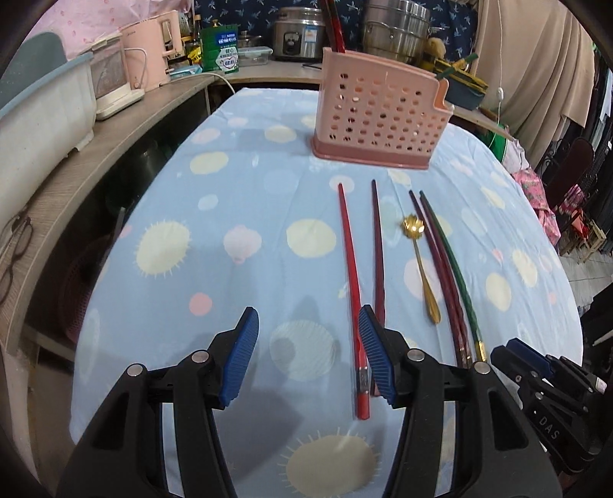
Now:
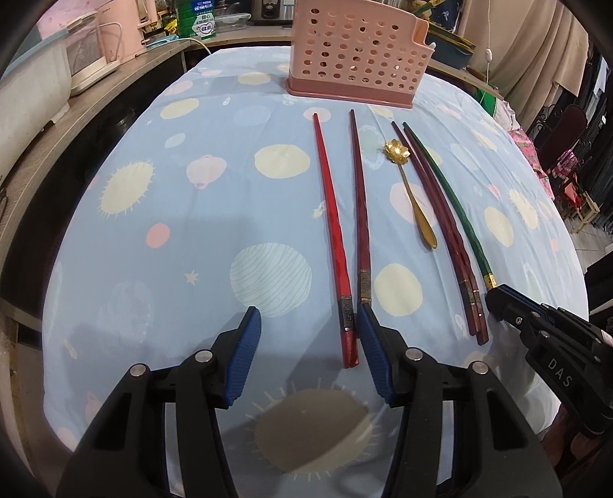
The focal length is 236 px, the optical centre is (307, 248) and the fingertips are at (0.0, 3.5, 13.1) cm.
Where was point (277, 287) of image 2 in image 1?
[308, 357]
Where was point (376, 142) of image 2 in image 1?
[395, 216]
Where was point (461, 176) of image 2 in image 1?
[467, 244]
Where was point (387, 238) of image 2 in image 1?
[399, 314]
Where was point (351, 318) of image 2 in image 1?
[366, 384]
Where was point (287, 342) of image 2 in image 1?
[314, 402]
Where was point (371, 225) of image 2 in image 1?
[386, 304]
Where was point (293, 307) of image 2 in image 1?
[321, 374]
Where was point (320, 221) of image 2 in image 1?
[344, 300]
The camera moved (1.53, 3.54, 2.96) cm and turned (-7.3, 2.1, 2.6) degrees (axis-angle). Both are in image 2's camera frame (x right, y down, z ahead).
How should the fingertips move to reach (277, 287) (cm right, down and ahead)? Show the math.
Same point in image 1: (308, 357)
Lens distortion: too large to triangulate
Depth ~ 13.4 cm
Right of the camera = (x - centre x) * depth / focal length = (277 - 307) * 13.4 / 236 = -1.7 cm
Down from the camera = (y - centre y) * depth / focal length = (287 - 248) * 13.4 / 236 = 2.2 cm
Offset = (right, down, depth) - fingertips = (-1.7, 2.2, 13.4) - (0.0, 3.5, 13.1) = (-1.7, -1.3, 0.3) cm
Would the fingertips close on that exact spot? maybe
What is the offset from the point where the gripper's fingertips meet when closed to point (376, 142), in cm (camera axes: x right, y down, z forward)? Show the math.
Same point in image 1: (395, 216)
Lens distortion: too large to triangulate
Depth ~ 21.5 cm
Right of the camera ~ 7.1 cm
Down from the camera ~ -10.7 cm
Offset = (right, down, depth) - fingertips = (7.1, -10.7, 21.5) - (0.0, 3.5, 13.1) = (7.1, -14.2, 8.4) cm
Would the fingertips close on that exact spot? no
